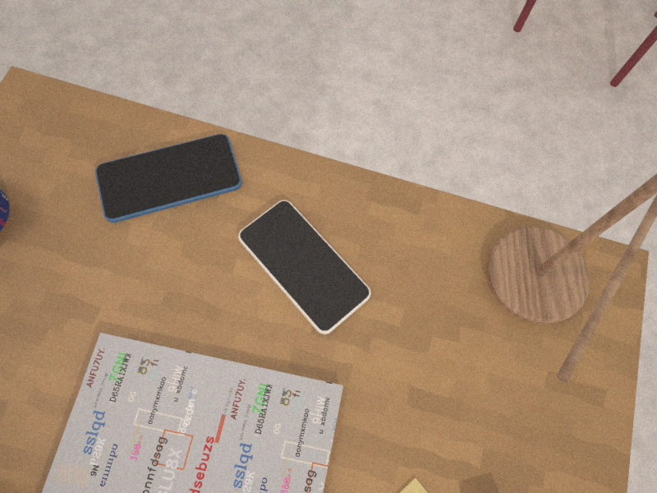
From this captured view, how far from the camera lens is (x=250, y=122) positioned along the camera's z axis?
171.2 cm

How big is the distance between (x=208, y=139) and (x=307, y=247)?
17.2cm

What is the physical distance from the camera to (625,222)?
5.385ft

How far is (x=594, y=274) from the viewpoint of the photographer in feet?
1.882

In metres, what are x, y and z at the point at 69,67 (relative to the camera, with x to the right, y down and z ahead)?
(-0.851, -0.586, 1.757)

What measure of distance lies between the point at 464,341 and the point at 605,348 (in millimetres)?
145

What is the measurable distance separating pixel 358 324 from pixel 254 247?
0.134 meters

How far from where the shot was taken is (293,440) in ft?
1.610

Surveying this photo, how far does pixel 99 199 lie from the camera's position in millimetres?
580

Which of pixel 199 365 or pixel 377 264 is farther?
pixel 377 264

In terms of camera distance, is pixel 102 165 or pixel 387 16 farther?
pixel 387 16

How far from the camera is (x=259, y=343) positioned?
0.532m

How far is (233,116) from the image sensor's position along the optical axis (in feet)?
5.635

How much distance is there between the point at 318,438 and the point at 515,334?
225 millimetres

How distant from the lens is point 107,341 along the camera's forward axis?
1.692ft

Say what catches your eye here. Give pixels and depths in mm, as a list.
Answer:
- phone (305,266): 554 mm

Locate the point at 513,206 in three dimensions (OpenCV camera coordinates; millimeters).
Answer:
(569, -122, 1644)

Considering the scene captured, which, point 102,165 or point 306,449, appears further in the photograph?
point 102,165
